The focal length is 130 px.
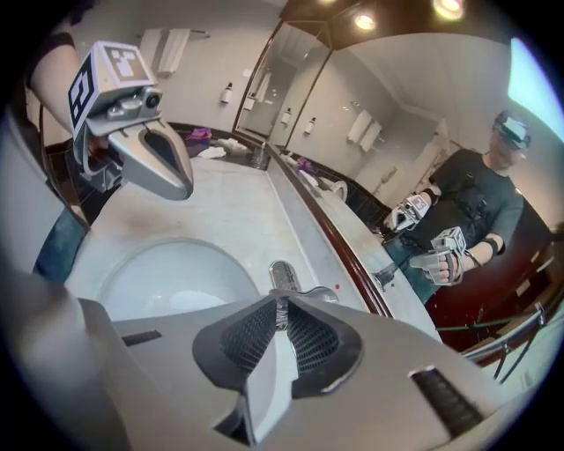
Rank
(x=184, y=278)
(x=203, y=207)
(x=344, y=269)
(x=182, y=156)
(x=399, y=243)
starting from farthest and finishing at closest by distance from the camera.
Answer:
1. (x=399, y=243)
2. (x=203, y=207)
3. (x=344, y=269)
4. (x=184, y=278)
5. (x=182, y=156)

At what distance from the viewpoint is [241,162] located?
734 millimetres

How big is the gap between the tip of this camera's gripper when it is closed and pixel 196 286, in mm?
195

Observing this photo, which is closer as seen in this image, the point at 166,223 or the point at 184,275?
the point at 184,275

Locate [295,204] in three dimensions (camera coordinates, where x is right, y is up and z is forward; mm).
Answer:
(42, 80, 453)

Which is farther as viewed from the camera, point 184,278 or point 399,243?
point 399,243

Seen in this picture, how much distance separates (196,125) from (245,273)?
122.6 centimetres

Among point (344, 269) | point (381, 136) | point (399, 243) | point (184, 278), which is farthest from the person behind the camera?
point (381, 136)

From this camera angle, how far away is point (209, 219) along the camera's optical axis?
33.9cm

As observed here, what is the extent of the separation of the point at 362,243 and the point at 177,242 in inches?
27.66

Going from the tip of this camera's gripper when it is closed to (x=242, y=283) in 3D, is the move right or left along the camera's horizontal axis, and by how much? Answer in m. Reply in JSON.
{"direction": "left", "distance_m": 0.076}

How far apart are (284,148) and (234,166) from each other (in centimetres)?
74.2

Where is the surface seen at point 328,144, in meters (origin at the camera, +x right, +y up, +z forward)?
(0.478, 0.891, 1.251)

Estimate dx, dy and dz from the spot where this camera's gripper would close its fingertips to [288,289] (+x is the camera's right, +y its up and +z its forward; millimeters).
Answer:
(18, -82, 172)

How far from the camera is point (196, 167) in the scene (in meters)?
0.505

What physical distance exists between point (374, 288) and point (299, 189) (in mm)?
355

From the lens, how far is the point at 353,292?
23.1 centimetres

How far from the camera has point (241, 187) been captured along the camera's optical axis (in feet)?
1.735

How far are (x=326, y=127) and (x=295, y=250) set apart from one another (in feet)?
4.439

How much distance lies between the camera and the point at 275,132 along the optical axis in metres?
1.092

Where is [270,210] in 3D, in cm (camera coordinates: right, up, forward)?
(-4.5, 6.2, 48.0)

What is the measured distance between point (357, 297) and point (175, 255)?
0.375 m

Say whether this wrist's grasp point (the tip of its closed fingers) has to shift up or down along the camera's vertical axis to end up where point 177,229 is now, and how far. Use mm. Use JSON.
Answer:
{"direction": "up", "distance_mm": 50}

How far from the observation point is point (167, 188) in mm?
106

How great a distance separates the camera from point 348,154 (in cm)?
136.1

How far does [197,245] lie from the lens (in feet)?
0.889
